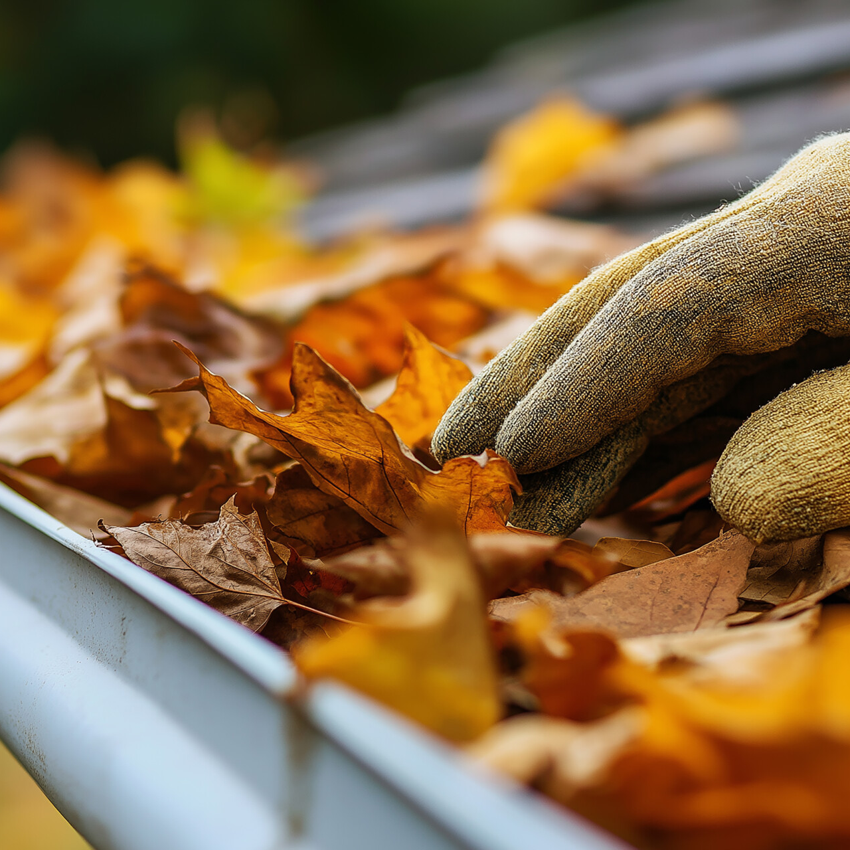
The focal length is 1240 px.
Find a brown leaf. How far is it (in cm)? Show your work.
Location: (362, 453)
Edge pixels: (186, 381), (505, 517)
Span in the image = √((505 - 186)² + (517 - 381)²) = 347 px
True span ≈ 7.5 cm
Distance from the camera = focal length · true span / span in the image = 1240 · 7.5 / 347 = 26.8 cm
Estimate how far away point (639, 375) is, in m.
0.28
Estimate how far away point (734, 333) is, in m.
0.28
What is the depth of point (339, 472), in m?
0.27
